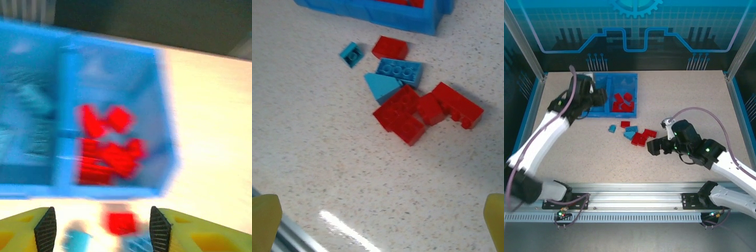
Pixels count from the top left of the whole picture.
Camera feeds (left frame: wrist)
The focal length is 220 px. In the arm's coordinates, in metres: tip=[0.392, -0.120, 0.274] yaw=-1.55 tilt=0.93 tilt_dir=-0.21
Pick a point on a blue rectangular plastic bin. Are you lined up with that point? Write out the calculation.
Blue rectangular plastic bin: at (54, 189)
Where the gripper would land if it went straight down: (52, 232)
Error right in the picture ~ -0.006 m
Error up in the picture ~ 0.050 m
Picture right, in the arm's axes = (cos(yaw), sin(yaw)) = (cos(-1.55), sin(-1.55)) = (0.021, -1.000)
Picture up, in the arm's axes = (-sin(yaw), cos(yaw)) = (1.000, 0.021)
Move = error right * picture right + error up * picture up = -0.006 * (0.021, -1.000) + 0.050 * (1.000, 0.021) = (0.050, 0.007) m
New position = tip + move = (0.392, -0.120) + (0.050, 0.007) = (0.442, -0.113) m
Length of the move = sqrt(0.050**2 + 0.007**2) = 0.050 m
Lined up (within 0.02 m)? 0.050 >= 0.02, so no
